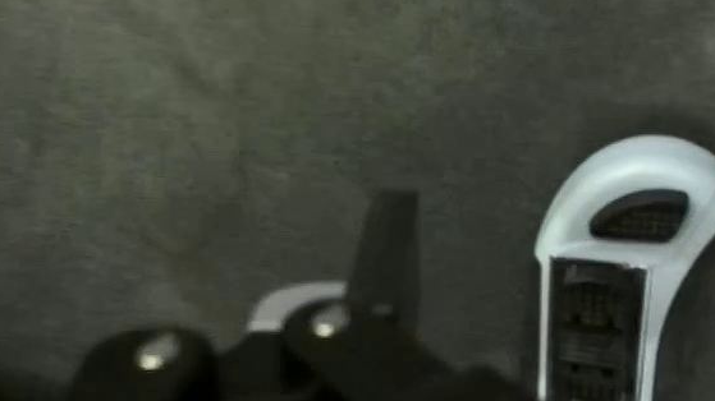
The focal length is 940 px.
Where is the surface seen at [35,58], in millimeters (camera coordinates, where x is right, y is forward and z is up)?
(-78, 245, 36)

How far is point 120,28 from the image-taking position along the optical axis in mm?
232

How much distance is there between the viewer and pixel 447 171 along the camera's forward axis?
22.3 centimetres

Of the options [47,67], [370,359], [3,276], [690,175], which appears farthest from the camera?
[3,276]

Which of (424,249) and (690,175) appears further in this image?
(424,249)

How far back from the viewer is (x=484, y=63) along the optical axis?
0.21m

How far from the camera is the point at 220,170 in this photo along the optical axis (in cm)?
24.4

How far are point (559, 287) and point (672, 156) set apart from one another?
0.04 meters

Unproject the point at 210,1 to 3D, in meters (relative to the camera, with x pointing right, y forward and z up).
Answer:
(-0.033, 0.221, 0.046)

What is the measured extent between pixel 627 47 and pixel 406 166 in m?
0.06

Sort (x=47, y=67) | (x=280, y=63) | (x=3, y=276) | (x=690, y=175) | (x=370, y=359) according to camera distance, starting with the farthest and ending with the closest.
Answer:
1. (x=3, y=276)
2. (x=47, y=67)
3. (x=280, y=63)
4. (x=690, y=175)
5. (x=370, y=359)

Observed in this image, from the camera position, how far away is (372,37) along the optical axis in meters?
0.21

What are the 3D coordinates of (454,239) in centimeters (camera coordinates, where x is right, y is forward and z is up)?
(2.4, 23.2, -1.0)

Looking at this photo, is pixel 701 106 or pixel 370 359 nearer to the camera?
pixel 370 359

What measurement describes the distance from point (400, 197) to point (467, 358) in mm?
110

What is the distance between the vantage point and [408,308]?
0.446 feet

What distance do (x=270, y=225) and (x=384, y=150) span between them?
4.0 cm

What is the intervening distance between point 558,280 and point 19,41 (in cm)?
14.3

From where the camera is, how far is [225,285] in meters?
0.26

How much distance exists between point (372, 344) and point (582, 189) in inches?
3.91

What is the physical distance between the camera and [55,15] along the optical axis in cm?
23.6

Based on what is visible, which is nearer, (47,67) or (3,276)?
(47,67)

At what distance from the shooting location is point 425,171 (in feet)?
0.74
